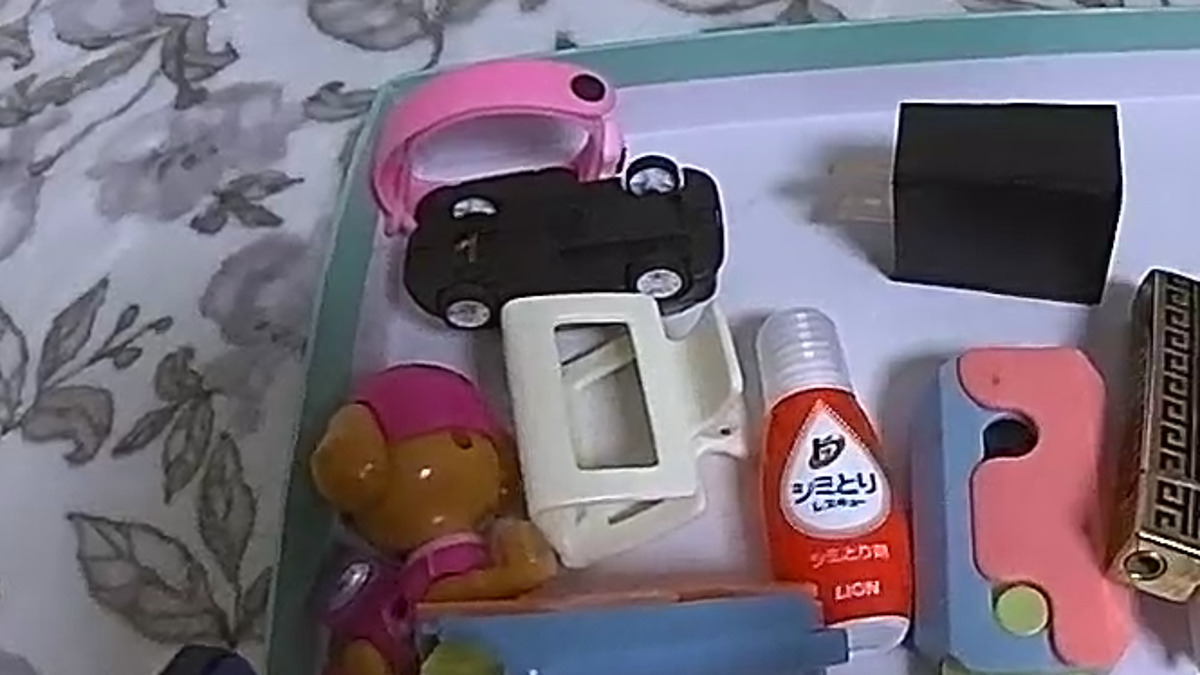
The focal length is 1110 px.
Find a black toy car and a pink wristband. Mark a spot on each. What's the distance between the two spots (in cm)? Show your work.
Black toy car: at (491, 242), depth ≈ 25.5 cm
Pink wristband: at (500, 89), depth ≈ 25.1 cm
Difference in the image plane ≈ 3.6 cm
Depth difference = 25.5 - 25.1 = 0.4 cm
Distance = √(difference in the image plane² + depth difference²) = √(3.6² + 0.4²) = 3.6 cm
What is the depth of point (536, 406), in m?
0.22
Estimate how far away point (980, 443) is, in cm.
22.1
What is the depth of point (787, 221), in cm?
28.2
